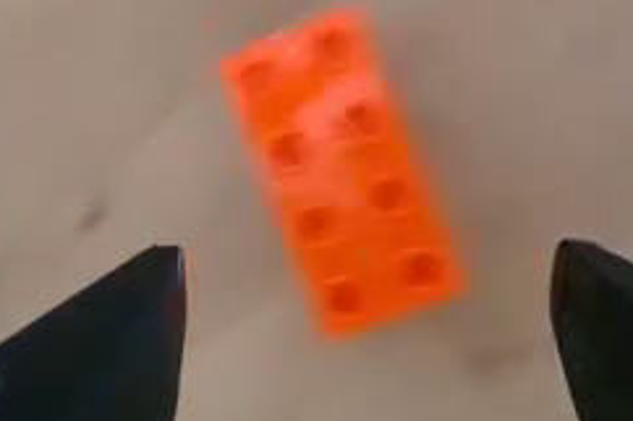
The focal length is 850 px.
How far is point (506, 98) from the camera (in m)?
0.188
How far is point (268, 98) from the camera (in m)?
0.173
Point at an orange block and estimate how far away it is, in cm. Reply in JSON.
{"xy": [349, 194], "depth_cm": 17.0}
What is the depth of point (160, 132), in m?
0.197
